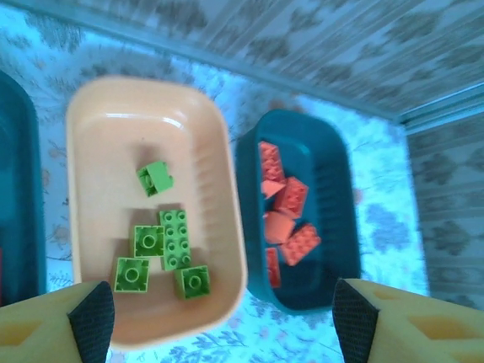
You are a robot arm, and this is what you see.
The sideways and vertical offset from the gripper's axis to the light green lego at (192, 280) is 3 centimetres to the left and 18 centimetres down.
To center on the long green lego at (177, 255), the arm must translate left.
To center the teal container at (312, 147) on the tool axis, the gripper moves 14 centimetres to the right and 11 centimetres down.
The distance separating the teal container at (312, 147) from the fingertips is 43 centimetres.
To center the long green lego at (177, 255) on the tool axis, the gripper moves 5 centimetres to the left and 16 centimetres down.
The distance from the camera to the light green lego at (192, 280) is 35 centimetres.
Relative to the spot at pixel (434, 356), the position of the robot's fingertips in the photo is higher.
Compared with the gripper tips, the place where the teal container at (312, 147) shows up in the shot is higher.
